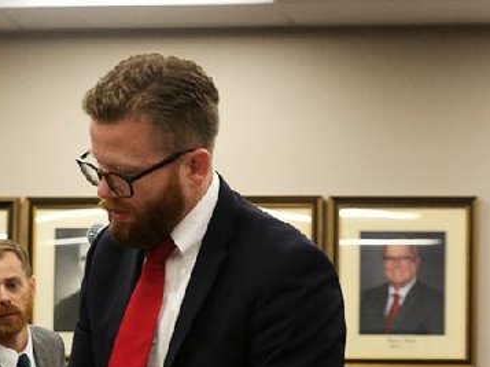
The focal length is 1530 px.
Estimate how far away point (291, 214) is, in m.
6.617
